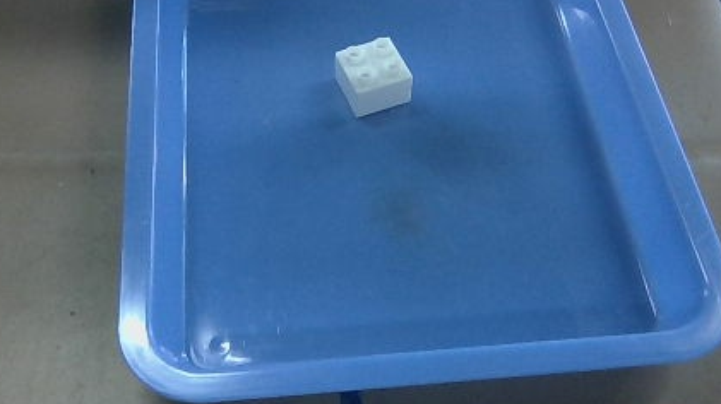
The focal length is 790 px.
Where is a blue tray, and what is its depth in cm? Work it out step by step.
Location: (499, 225)
Edge pixels: (129, 149), (663, 105)
Size in the image = √((663 − 129)² + (149 − 105)²) = 536 px
Real size ≈ 26.2 cm
Depth = focal length × real size / size in the image = 790 × 26.2 / 536 = 38.6 cm
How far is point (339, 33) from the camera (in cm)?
46.1
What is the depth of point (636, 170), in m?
0.388
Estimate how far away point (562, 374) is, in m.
0.350
